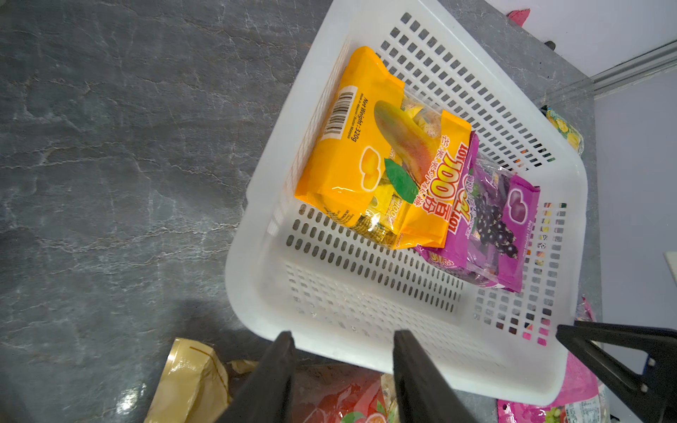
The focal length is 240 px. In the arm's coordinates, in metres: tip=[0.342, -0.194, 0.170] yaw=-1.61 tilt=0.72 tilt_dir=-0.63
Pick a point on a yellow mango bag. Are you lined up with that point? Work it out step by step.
Yellow mango bag: pixel (366, 157)
Going straight down, the gripper lands at: (296, 302)
Error right in the image ≈ 0.062 m
Error up in the image ≈ 0.102 m
Image right, in the arm's axes = (cos(yaw), sin(yaw)) = (cos(-1.61), sin(-1.61)) = (-0.039, -0.999)
Image up, in the arm's axes = (-sin(yaw), cos(yaw)) = (0.999, -0.039)
Move = error right * image right + error up * image up = 0.062 * (-0.039, -0.999) + 0.102 * (0.999, -0.039) = (0.099, -0.066) m
Target = tip + move = (0.342, -0.194) + (0.099, -0.066) = (0.441, -0.260) m
Length of the move = sqrt(0.099^2 + (-0.066)^2) = 0.119 m
Lined up (within 0.02 m)? 0.119 >= 0.02, so no
